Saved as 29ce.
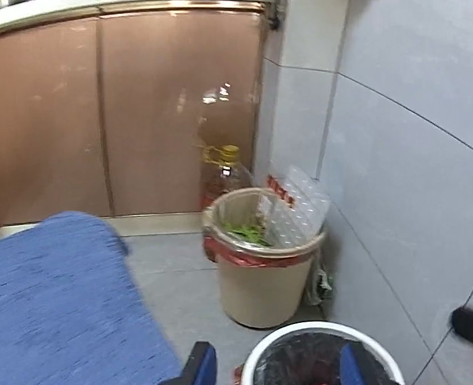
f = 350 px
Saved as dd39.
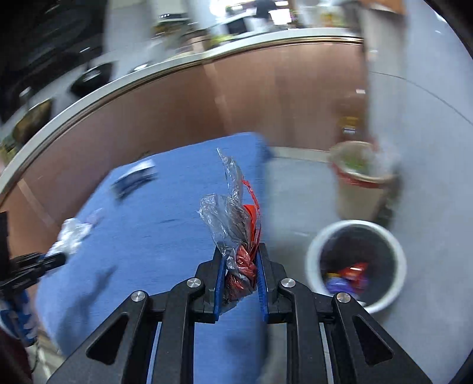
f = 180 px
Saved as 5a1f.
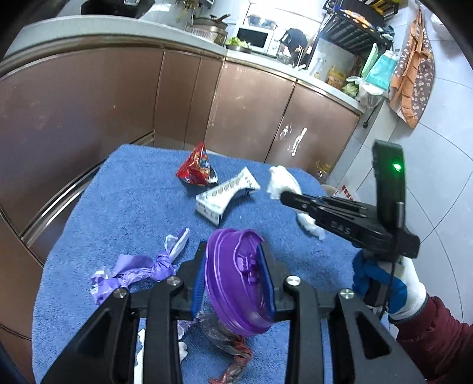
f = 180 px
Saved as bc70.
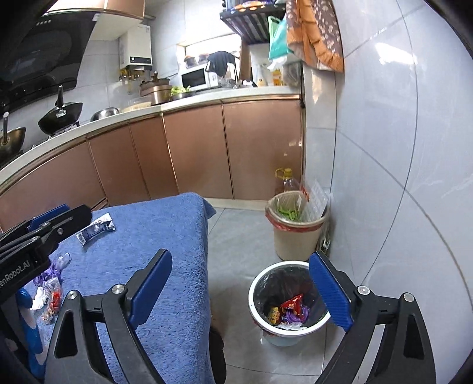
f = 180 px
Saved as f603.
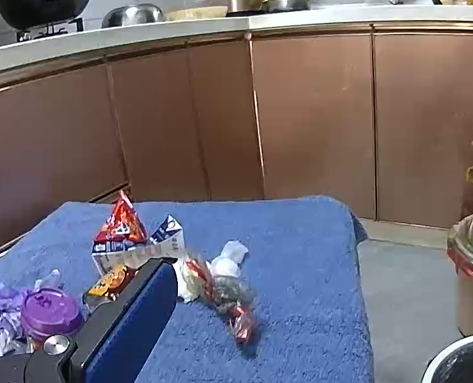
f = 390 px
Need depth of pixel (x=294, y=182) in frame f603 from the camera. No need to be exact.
142 centimetres
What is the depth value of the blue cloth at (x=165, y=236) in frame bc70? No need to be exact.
39 centimetres
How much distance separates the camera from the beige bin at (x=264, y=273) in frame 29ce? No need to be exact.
75 centimetres
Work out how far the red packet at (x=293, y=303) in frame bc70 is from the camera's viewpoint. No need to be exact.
53 centimetres
